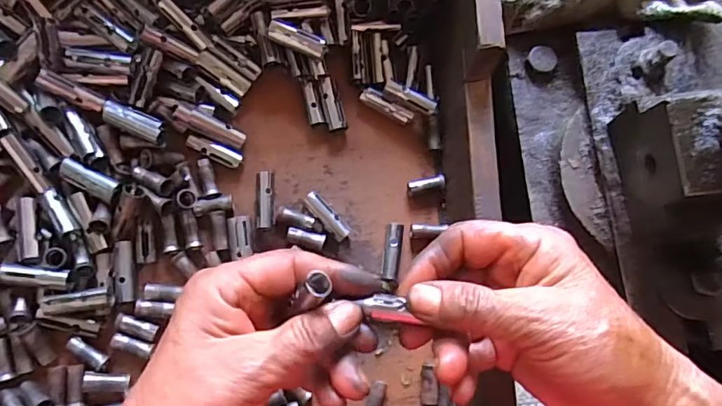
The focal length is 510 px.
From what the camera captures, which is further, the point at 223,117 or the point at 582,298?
the point at 223,117

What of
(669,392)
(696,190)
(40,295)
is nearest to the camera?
(669,392)

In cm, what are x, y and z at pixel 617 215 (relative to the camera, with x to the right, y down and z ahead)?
(15.4, 0.7, 30.9)

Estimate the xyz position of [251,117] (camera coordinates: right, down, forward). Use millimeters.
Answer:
(-73, -57, 343)

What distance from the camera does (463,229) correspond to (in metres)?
0.253

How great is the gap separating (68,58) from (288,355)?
227 mm

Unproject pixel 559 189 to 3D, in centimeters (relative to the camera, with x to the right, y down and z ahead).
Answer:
(12.5, -0.9, 32.5)

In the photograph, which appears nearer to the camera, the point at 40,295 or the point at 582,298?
the point at 582,298

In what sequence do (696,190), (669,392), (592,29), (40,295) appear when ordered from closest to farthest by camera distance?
(669,392) < (696,190) < (40,295) < (592,29)

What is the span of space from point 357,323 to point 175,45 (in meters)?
0.208

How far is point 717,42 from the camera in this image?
13.96 inches

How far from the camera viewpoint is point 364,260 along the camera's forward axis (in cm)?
34.1

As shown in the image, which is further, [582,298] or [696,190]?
[696,190]

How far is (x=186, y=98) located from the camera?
33.0 centimetres

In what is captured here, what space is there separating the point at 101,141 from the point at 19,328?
0.382ft

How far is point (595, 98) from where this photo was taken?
1.064 feet

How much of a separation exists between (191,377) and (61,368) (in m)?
0.141

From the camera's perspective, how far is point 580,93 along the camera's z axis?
33.2 cm

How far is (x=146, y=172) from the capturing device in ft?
1.030

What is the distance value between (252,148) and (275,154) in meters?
0.016

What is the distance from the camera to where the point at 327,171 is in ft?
1.150

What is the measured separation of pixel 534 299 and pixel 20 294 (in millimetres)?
283

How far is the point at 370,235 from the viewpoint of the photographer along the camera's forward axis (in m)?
0.347
